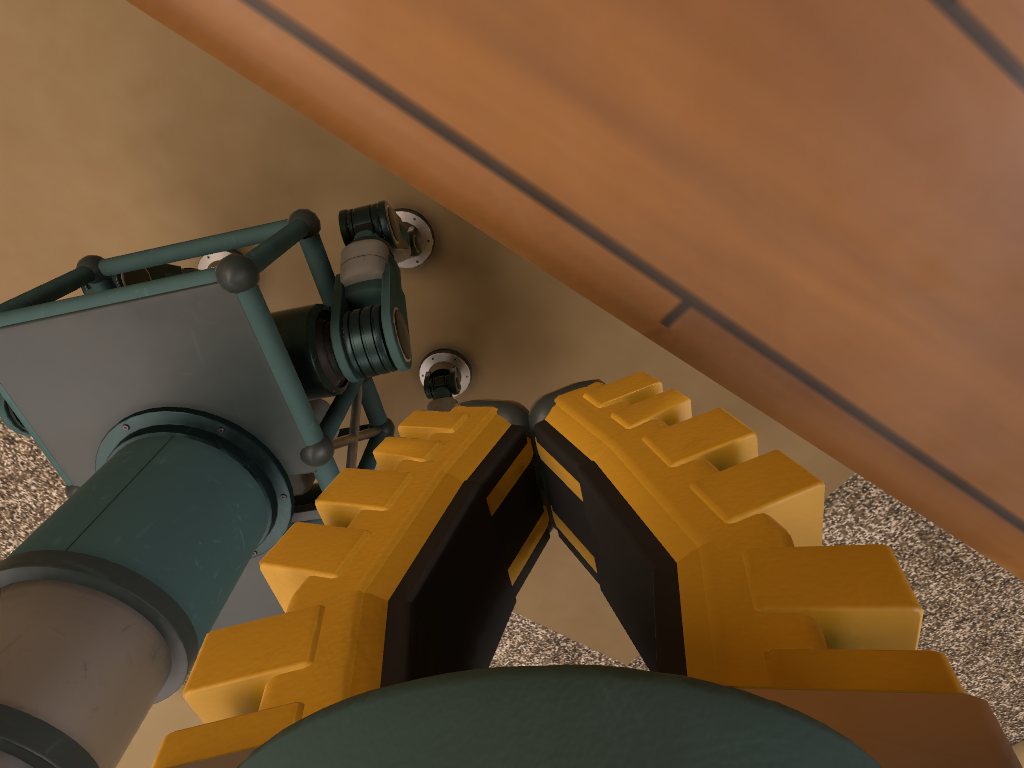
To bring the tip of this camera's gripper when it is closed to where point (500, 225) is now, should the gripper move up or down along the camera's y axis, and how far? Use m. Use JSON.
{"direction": "up", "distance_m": 0.051}

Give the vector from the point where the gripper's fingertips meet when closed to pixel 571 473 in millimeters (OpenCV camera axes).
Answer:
(4, -4, -17)

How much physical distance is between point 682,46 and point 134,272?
861 mm

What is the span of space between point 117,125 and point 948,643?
2011mm

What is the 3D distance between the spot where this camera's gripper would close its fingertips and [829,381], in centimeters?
6.6

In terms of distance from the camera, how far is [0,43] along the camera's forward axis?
85.9 cm

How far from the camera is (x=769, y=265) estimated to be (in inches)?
4.53

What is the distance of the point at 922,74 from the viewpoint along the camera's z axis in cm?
9.9

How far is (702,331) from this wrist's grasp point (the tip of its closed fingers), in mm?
46

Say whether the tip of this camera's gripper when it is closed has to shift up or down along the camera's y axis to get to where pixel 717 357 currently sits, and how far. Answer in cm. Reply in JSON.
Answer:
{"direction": "up", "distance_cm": 2.5}

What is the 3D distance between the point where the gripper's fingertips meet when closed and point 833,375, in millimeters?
67

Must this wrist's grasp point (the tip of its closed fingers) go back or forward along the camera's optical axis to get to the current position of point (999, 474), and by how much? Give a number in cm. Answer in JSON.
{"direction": "forward", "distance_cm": 2.1}

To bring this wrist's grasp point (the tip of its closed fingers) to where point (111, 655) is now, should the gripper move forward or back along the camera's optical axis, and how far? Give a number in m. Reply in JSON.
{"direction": "forward", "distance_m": 0.285}

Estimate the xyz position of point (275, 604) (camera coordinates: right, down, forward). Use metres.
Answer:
(-0.281, 0.262, 0.705)

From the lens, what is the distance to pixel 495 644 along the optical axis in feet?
0.334

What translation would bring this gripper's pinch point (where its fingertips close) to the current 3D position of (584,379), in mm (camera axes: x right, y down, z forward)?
(129, -28, 983)

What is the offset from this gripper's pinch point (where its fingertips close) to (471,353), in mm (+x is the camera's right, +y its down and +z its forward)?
(-80, -75, 963)

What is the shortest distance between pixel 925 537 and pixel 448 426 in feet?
4.914

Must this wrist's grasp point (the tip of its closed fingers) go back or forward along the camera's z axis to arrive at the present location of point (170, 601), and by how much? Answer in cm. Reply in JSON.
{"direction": "forward", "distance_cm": 32.6}

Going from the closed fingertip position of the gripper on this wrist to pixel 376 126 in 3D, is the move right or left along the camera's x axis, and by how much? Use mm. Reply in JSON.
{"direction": "left", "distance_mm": 30}
